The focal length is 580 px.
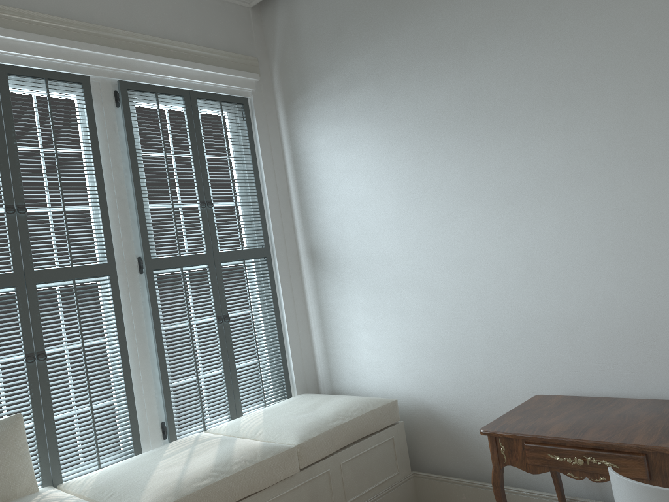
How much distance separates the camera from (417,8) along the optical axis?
10.0 ft

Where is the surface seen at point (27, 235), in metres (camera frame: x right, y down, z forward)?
(-1.40, -0.07, 2.64)

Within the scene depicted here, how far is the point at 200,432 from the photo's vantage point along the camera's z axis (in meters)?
3.14

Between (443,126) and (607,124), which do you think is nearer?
(607,124)

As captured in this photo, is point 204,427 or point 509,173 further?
point 204,427

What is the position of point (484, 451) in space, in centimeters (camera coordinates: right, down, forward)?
(78, 104, 300)

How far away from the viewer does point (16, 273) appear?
102 inches

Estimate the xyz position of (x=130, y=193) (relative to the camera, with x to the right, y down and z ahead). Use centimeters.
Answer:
(-109, -31, 310)

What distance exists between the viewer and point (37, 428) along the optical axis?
2.57m

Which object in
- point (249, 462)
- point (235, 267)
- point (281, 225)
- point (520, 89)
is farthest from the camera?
point (281, 225)

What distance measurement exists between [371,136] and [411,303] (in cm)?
98

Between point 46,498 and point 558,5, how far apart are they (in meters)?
2.98

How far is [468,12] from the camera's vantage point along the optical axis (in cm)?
286

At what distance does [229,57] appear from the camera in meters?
3.64

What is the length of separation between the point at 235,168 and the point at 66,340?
4.81 feet

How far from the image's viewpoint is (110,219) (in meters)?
3.00

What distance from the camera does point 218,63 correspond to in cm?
358

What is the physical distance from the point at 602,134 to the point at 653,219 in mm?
416

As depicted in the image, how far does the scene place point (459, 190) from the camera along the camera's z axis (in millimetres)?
2973

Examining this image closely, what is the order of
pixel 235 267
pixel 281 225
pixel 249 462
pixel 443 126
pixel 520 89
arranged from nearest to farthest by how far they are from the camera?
pixel 249 462 < pixel 520 89 < pixel 443 126 < pixel 235 267 < pixel 281 225

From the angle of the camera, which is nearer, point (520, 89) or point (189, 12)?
point (520, 89)

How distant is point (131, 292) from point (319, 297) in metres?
1.20

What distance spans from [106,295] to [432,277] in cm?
169
